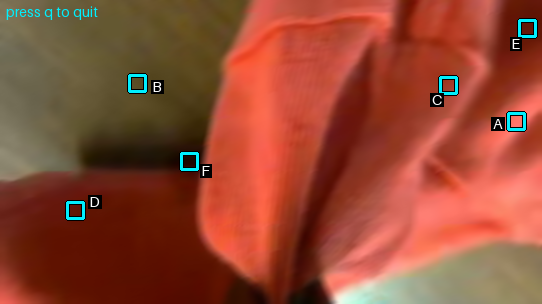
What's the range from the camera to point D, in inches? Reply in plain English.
From the viewpoint of this photo, point D is 6.0 in away.
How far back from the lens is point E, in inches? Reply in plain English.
Seen from the camera, point E lies at a depth of 7.0 in.
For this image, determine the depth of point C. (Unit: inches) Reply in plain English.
Point C has a depth from the camera of 6.6 in.
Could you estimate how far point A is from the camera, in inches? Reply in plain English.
In camera coordinates, point A has a depth of 7.2 in.
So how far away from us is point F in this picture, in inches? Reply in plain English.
The estimated depth of point F from the camera is 7.1 in.
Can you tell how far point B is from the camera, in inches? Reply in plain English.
The photo places point B at a depth of 6.4 in.
